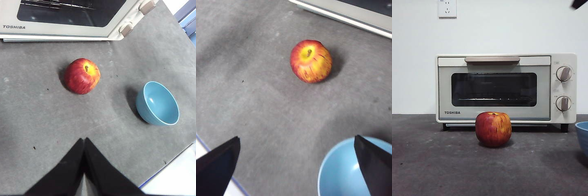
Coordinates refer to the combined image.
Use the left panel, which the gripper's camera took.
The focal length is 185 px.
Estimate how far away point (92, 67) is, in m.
0.39
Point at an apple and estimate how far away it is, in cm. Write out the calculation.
Location: (82, 76)
Endpoints: (68, 89), (94, 63)
Apparent size = sqrt((94 - 68)^2 + (89 - 63)^2) = 37 px
Physical size: about 7.8 cm
Depth = focal length * physical size / apparent size = 185 * 7.8 / 37 = 39.0 cm
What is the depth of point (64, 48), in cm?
46.3
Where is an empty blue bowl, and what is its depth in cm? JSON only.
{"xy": [157, 103], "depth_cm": 52.4}
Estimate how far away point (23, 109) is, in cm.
34.0
